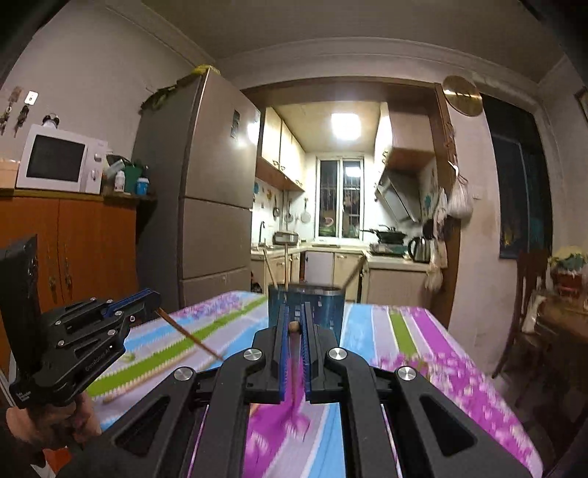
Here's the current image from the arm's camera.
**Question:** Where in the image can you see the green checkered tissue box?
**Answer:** I can't tell, because I don't see any green checkered tissue box.

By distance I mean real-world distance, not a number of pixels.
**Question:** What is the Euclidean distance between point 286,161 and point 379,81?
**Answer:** Approx. 158.2 centimetres.

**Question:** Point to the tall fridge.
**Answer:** 209,205

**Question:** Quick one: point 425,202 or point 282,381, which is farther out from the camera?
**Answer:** Point 425,202.

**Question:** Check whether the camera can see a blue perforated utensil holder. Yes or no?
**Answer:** Yes.

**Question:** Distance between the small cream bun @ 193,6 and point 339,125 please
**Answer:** I'd need a view that shows the small cream bun, and this one doesn't.

